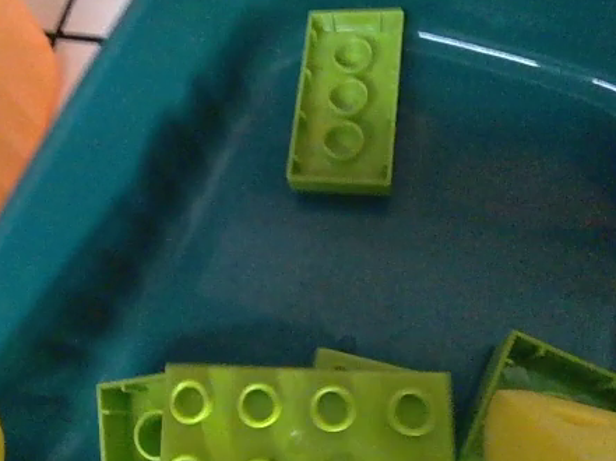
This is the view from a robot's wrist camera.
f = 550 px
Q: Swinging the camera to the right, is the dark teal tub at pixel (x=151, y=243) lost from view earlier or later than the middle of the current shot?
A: earlier
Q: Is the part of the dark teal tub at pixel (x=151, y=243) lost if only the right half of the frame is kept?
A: yes
